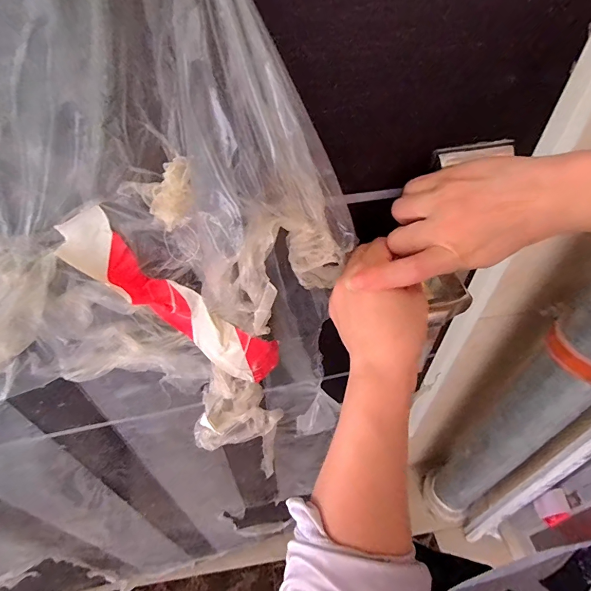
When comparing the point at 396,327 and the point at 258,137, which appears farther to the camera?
the point at 396,327

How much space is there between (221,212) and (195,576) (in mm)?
1211

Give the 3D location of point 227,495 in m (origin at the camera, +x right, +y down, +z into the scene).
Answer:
(-0.132, 0.392, 0.719)

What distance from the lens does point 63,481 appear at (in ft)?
1.681

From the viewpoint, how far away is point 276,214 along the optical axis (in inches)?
9.56

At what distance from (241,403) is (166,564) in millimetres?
896

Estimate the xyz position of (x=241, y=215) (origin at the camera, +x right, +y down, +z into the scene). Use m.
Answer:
(-0.034, -0.050, 0.230)

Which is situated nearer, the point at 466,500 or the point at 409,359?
the point at 409,359

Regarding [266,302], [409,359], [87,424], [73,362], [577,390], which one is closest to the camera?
[409,359]

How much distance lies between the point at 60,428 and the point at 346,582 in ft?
1.220

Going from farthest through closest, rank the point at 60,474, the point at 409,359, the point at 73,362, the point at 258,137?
the point at 60,474 > the point at 73,362 > the point at 409,359 > the point at 258,137

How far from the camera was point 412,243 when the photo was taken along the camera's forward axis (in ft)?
0.865

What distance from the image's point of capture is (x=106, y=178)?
211 mm

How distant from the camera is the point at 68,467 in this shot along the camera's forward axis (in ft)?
1.573

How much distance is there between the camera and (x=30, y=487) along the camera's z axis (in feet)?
1.660

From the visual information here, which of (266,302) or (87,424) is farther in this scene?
(87,424)

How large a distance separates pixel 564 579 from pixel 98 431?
0.455 metres

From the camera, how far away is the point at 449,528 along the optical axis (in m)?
1.113

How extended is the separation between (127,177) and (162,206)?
0.027m

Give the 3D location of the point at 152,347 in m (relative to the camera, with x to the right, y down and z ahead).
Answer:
(-0.121, 0.044, 0.313)

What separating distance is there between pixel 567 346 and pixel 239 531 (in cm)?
79.3

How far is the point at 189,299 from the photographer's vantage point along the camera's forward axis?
295 millimetres

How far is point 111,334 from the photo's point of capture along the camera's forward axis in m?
0.292
